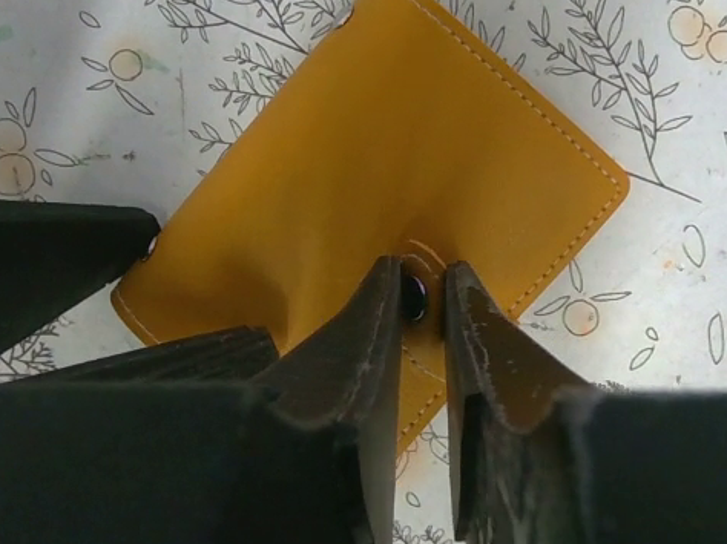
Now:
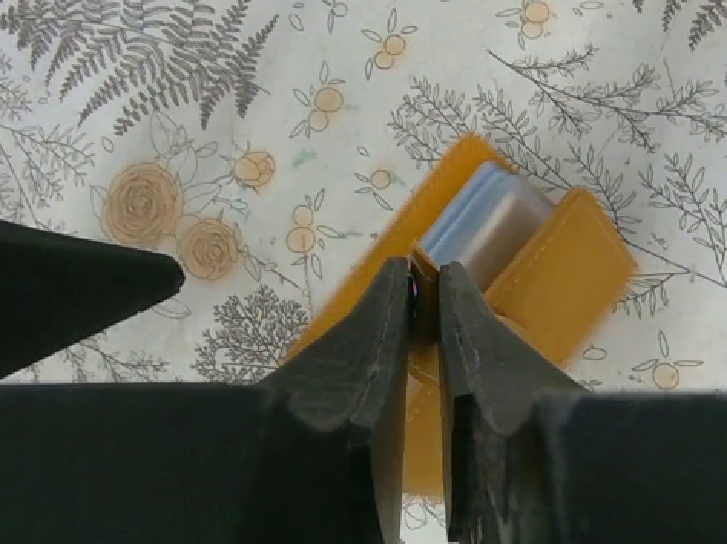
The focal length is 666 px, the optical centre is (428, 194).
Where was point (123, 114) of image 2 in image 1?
out of view
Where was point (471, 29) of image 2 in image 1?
out of view
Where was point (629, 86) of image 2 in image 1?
out of view
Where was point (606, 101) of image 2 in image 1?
out of view
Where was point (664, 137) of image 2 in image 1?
out of view
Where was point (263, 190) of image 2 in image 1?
out of view
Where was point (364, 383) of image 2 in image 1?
on the gripper
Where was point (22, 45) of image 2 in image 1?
out of view
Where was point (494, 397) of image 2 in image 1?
on the gripper
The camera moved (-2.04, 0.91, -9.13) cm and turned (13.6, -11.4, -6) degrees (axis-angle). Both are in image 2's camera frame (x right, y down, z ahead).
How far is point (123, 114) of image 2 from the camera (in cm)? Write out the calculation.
Match in image 1: out of view, so can't triangulate
Estimated depth ≈ 30.8 cm
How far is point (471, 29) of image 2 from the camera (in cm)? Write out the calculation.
Match in image 1: out of view, so can't triangulate
Estimated depth ≈ 27.6 cm
